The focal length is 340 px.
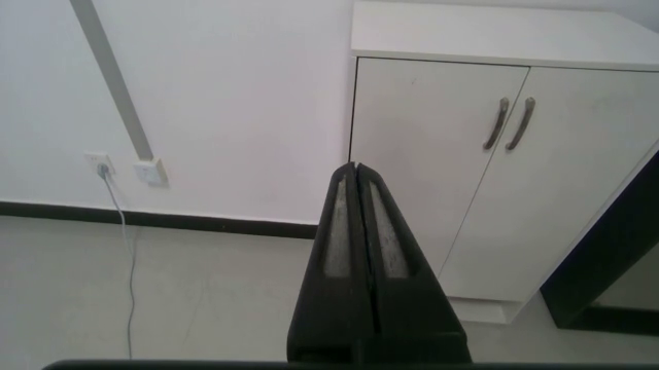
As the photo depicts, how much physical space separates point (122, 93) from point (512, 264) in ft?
3.004

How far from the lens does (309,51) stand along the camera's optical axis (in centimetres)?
67.7

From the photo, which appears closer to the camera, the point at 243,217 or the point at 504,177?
the point at 504,177

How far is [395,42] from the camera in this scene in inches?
16.95

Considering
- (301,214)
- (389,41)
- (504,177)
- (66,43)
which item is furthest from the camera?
(301,214)

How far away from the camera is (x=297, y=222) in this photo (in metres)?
1.023

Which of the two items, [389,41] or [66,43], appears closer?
[389,41]

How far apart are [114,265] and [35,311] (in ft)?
0.647

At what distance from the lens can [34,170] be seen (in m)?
0.949

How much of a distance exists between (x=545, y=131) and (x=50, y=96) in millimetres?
1003

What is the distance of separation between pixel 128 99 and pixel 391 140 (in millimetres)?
624

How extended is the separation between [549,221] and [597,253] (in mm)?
250

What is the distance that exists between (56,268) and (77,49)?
628mm

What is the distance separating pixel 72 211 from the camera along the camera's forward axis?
3.434ft

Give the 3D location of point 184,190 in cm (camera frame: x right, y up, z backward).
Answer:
(-40.8, -0.2, -96.2)

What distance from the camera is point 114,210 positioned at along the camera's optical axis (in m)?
1.033

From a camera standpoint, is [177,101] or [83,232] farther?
[83,232]

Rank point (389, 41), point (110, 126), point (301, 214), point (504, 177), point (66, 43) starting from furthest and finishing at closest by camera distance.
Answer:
1. point (301, 214)
2. point (110, 126)
3. point (66, 43)
4. point (504, 177)
5. point (389, 41)

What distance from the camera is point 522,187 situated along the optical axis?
1.825ft

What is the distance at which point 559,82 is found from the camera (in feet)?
1.424

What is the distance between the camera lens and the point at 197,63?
706 millimetres

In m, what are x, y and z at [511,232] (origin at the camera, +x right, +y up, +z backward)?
(0.337, -0.080, -0.631)

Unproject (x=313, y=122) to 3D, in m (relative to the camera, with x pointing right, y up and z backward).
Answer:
(-0.036, 0.154, -0.786)
